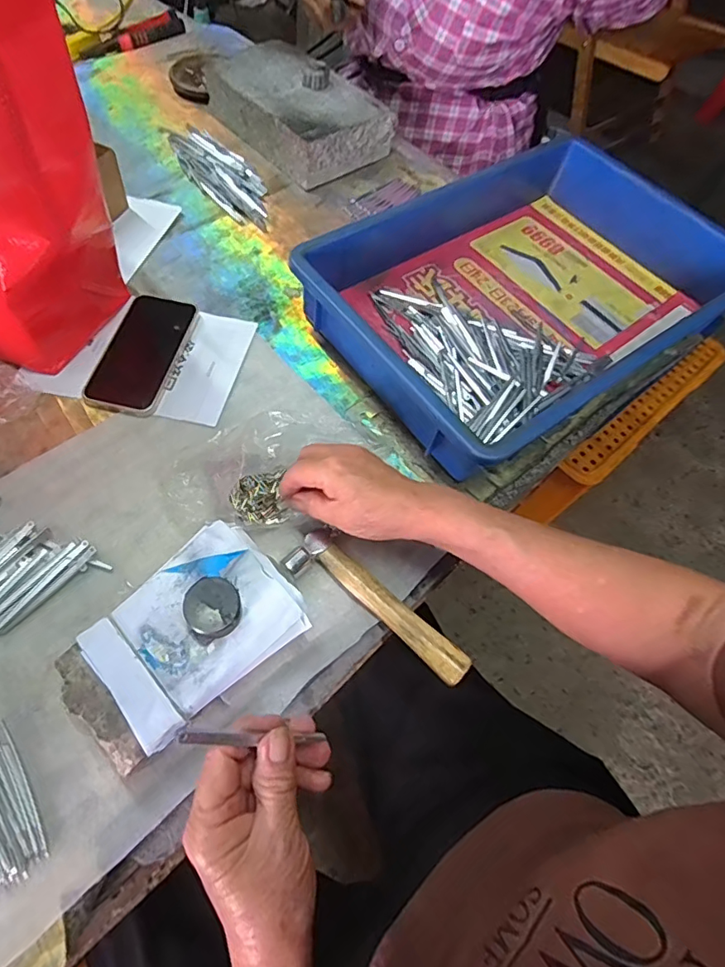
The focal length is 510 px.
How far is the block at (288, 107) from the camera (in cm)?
71.4
